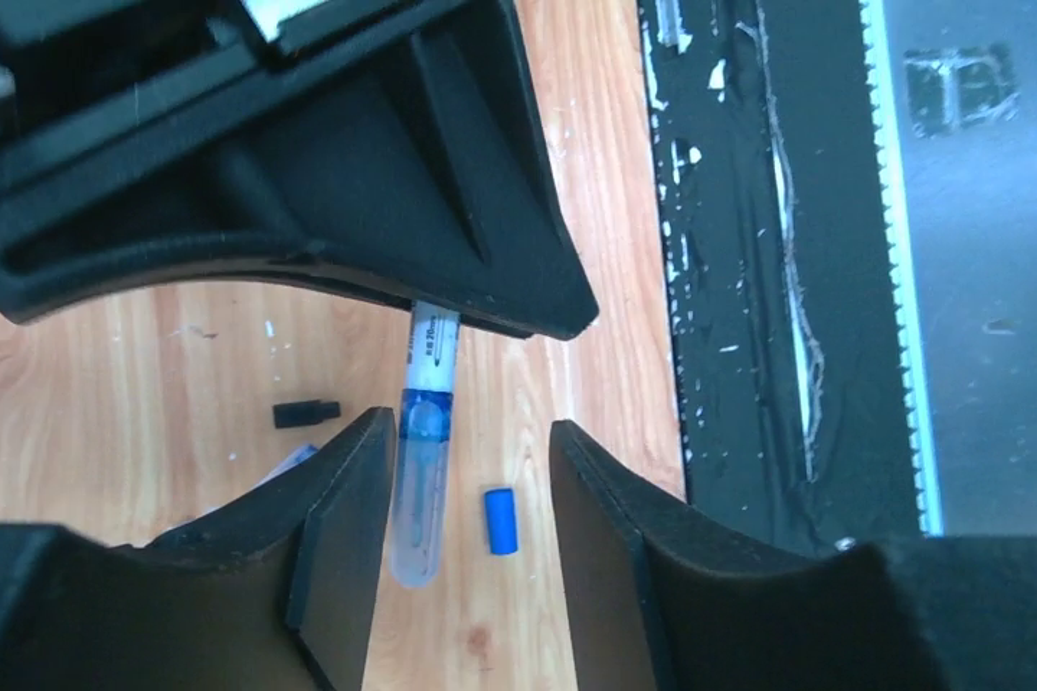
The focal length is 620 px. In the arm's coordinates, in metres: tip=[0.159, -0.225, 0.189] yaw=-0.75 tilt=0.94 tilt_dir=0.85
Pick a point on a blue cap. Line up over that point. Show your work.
Blue cap: at (500, 500)
Going straight down, the gripper lands at: (485, 408)
Gap right in the image ≈ 0.008 m
Gap up in the image ≈ -0.046 m
Image right, in the arm's axes = (cos(yaw), sin(yaw)) = (cos(-0.75), sin(-0.75)) = (0.732, -0.682)
Image up, in the arm's axes = (-sin(yaw), cos(yaw)) = (0.682, 0.732)
Move = gap right · image right + gap up · image up = 0.008 · (0.732, -0.682) + (-0.046) · (0.682, 0.732) = (-0.026, -0.039) m
Target = tip + move = (0.159, -0.225) + (-0.026, -0.039) = (0.133, -0.264) m
Length of the move = √((-0.026)² + (-0.039)²) = 0.047 m
Already lined up (within 0.02 m)? 0.047 ≥ 0.02, so no
